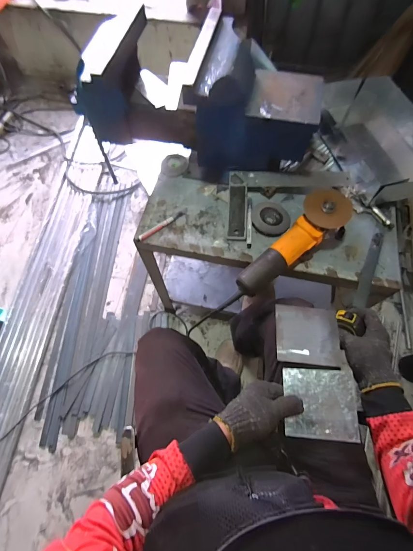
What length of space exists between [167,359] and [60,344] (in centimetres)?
71.7

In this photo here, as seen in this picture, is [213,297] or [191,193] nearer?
[191,193]

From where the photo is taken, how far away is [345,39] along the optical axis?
1311 mm

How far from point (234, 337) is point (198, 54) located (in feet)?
2.413

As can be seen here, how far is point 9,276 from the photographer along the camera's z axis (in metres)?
1.210

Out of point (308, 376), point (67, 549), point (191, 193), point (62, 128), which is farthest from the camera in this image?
point (62, 128)

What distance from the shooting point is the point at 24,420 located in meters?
0.988

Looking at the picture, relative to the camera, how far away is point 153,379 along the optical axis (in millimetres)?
559

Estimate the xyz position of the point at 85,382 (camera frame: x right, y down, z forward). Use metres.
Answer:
(-0.445, 0.393, 1.046)

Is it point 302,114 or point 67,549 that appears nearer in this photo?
point 67,549

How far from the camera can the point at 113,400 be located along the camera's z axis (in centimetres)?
102.0

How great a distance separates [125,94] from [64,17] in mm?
1320

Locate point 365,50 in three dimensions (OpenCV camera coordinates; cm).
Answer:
(74.6, -105.2, 132.8)

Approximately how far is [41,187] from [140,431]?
1.343 metres

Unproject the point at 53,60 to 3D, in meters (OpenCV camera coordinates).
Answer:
(-0.865, -1.216, 1.608)

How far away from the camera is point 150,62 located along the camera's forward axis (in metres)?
1.481

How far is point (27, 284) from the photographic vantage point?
1196mm

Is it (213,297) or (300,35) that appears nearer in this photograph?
(213,297)

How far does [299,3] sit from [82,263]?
1.497 m

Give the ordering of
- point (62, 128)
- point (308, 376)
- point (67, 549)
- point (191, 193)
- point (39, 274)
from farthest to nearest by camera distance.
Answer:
point (62, 128) → point (39, 274) → point (191, 193) → point (308, 376) → point (67, 549)

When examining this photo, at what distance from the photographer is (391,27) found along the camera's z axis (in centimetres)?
117.4

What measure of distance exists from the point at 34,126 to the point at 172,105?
1361 mm

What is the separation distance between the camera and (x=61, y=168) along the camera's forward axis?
4.778 ft
